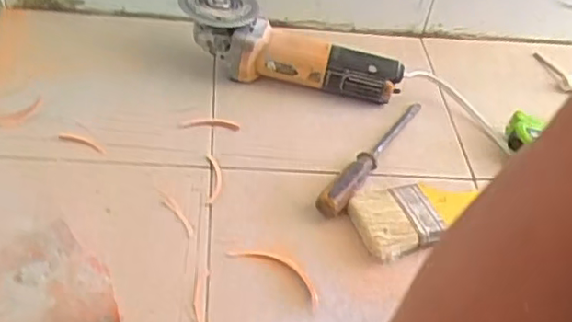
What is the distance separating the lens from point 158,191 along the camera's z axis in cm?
62.5

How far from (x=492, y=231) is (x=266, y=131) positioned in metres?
0.45

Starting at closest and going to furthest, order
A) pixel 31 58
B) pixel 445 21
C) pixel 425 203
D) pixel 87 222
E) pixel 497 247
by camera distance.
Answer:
pixel 497 247, pixel 87 222, pixel 425 203, pixel 31 58, pixel 445 21

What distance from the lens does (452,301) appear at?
0.30 meters

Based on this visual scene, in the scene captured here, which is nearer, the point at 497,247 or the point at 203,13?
the point at 497,247

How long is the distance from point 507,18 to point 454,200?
349mm

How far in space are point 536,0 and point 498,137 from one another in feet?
0.77

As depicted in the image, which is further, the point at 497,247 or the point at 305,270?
the point at 305,270

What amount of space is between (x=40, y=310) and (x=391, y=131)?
0.47 metres

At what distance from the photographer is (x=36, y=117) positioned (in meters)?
0.68

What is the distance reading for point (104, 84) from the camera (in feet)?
2.34

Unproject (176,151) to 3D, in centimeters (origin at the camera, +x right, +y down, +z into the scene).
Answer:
(-11.9, -1.0, 66.6)

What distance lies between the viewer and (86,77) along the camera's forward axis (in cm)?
71.7

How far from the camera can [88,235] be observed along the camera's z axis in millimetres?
582

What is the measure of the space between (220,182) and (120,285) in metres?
0.16

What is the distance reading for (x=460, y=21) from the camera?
882mm

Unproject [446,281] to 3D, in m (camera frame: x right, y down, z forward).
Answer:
(0.077, 0.058, 0.306)

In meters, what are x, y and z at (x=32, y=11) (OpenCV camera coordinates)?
(-0.330, -0.195, 0.784)

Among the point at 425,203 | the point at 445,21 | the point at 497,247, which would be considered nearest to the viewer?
the point at 497,247

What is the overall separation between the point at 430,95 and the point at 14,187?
49.9cm

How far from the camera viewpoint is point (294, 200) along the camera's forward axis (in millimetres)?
660

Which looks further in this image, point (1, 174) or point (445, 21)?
point (445, 21)

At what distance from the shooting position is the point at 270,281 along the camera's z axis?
22.93 inches
